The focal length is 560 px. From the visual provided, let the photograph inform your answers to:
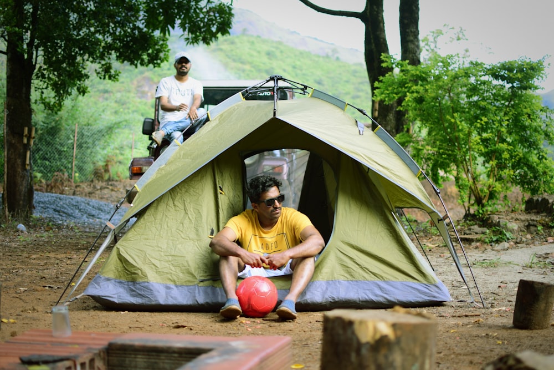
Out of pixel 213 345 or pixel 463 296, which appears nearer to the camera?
pixel 213 345

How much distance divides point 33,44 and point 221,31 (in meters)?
3.18

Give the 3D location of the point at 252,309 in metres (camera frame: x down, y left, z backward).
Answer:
(0.96, 0.19, -4.31)

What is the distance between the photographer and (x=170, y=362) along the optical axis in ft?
7.13

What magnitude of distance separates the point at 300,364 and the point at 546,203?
6684mm

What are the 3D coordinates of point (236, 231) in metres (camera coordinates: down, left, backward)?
(0.40, 0.35, -4.81)

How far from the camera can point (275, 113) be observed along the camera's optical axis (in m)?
4.77

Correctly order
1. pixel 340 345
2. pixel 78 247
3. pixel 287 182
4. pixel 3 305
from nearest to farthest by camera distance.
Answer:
pixel 340 345
pixel 3 305
pixel 287 182
pixel 78 247

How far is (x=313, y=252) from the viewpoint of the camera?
4582 mm

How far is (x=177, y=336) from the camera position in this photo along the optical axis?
7.63 feet

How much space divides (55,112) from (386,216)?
8.16 metres

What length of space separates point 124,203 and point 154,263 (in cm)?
1034

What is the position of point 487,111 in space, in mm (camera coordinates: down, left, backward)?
(-1099, -3145, -8312)

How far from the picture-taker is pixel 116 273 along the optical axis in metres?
4.74

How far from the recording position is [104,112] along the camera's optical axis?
21.2m

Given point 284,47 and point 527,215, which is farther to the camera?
point 284,47

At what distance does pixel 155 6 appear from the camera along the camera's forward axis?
338 inches

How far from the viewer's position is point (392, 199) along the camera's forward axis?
5.61 m

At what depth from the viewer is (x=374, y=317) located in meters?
2.03

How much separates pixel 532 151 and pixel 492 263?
2702 mm

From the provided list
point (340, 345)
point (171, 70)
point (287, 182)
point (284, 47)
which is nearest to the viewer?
point (340, 345)

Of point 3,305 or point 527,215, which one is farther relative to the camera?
point 527,215

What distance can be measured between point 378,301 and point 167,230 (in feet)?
6.39
